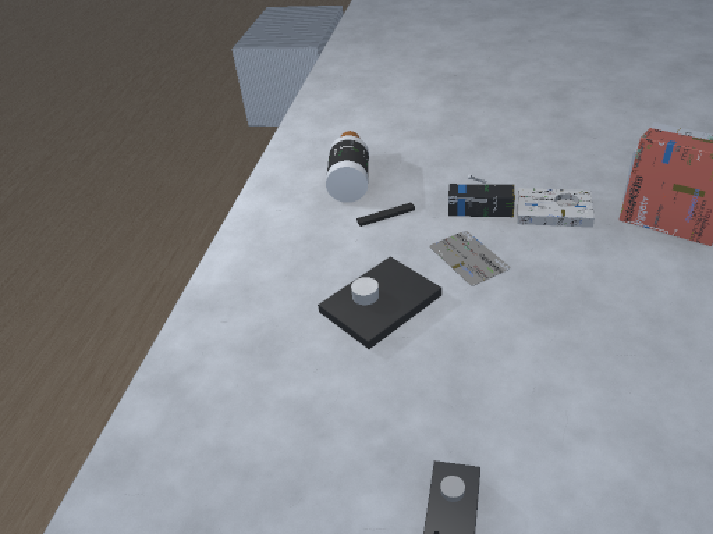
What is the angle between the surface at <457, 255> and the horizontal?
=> 0 degrees
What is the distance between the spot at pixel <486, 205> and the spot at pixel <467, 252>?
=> 7.6 cm
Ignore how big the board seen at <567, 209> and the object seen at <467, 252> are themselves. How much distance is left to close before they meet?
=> 5.8 cm
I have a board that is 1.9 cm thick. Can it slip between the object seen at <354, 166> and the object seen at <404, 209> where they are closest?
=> yep
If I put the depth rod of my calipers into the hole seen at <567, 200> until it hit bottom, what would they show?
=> 0.9 cm
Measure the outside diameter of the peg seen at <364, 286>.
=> 2.9 cm
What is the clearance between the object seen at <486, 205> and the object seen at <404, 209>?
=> 4.2 cm
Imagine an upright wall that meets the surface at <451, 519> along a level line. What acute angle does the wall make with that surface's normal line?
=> 0 degrees
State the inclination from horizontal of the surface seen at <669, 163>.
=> 79 degrees
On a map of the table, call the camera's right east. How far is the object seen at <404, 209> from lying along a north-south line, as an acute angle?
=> 73 degrees
